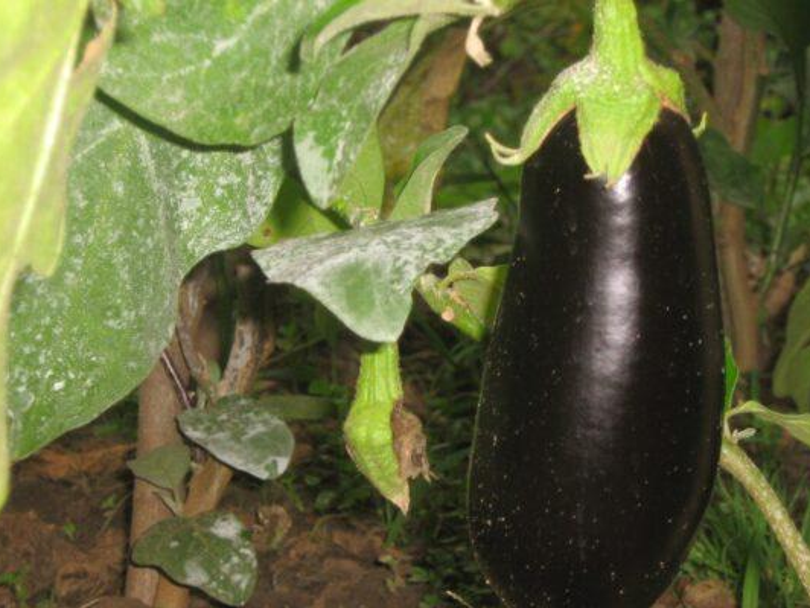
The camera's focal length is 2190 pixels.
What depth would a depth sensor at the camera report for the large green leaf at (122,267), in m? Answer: Around 0.824 m.
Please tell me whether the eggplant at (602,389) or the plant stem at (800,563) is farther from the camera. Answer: The plant stem.
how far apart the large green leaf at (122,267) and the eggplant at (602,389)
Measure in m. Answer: Around 0.186 m.
